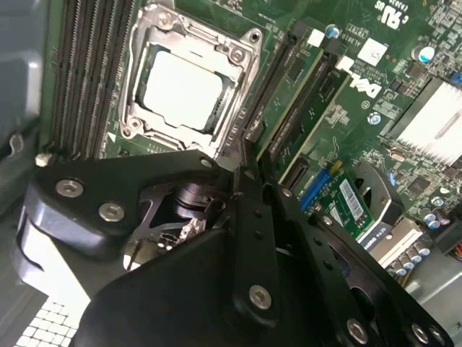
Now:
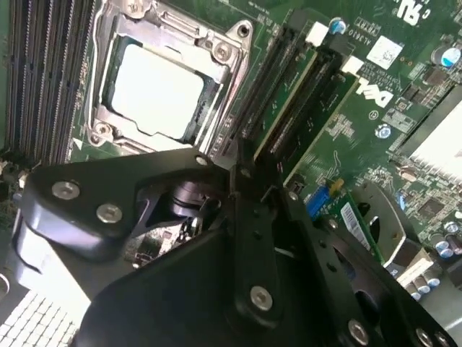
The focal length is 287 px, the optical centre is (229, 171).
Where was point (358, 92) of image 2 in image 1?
[351, 85]
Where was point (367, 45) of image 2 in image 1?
[358, 46]
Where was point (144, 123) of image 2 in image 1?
[170, 117]
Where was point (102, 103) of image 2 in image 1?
[135, 101]
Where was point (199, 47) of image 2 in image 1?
[218, 51]
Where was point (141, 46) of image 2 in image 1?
[170, 52]
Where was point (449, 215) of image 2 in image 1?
[435, 190]
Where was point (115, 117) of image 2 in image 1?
[145, 112]
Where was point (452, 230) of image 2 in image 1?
[438, 204]
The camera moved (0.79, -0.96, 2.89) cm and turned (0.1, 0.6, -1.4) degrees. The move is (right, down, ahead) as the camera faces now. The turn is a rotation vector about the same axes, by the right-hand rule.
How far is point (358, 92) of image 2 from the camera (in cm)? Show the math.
Same point in image 1: (351, 85)
Lens distortion: small
Without the rotation = (351, 85) rotated by (-0.1, -0.6, 1.4) degrees = (349, 89)
Parallax in x = 349 - 358 = -9 px, too small to triangulate
Depth: about 15.0 cm
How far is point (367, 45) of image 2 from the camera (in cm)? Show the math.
Same point in image 1: (358, 46)
Lens distortion: small
Without the rotation = (358, 46) rotated by (-0.1, -0.6, 1.4) degrees = (357, 50)
Parallax in x = 357 - 367 = -10 px
Pixels from centre = 357 - 229 = 128 px
Depth = (focal length * move right - pixels from centre * move ahead) / parallax = (287 * 0.79 - 128 * 2.89) / (-10) = (226.73 - 369.92) / (-10) = -143.19 / (-10) = 14.3 cm
